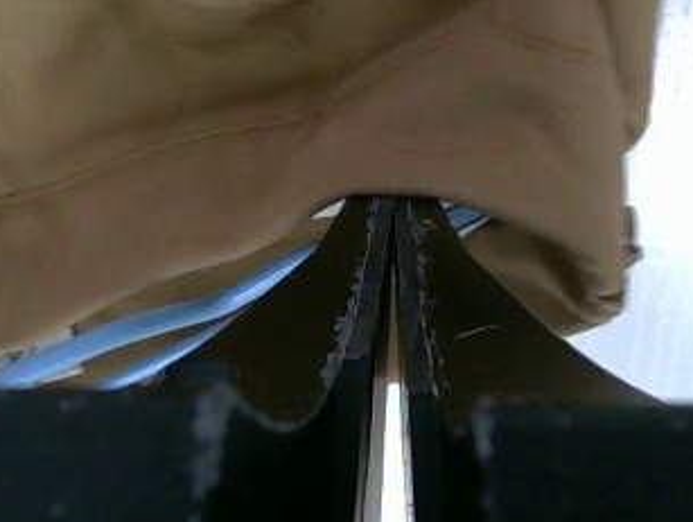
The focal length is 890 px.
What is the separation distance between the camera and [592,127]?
0.17 metres

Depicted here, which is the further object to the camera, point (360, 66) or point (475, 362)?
point (360, 66)

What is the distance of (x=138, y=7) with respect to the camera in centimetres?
18.1

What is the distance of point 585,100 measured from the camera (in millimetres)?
165

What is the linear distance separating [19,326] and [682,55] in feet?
0.55

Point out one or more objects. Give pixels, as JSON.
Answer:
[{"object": "blue hanger", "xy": [165, 319]}]

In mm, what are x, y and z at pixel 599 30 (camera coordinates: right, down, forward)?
(51, -46, 166)

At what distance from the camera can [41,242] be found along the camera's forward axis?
0.20 metres

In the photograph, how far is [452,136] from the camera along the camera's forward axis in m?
0.16

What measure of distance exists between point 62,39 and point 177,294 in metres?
0.06

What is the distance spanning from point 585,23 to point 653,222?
76mm

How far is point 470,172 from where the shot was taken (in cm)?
15.2

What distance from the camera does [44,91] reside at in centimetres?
19.0

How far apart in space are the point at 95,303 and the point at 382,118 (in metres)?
0.08

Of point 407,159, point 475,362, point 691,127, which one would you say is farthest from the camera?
point 691,127

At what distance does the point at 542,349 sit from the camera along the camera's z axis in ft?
0.27

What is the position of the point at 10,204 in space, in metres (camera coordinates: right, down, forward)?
(-0.076, -0.014, 0.200)
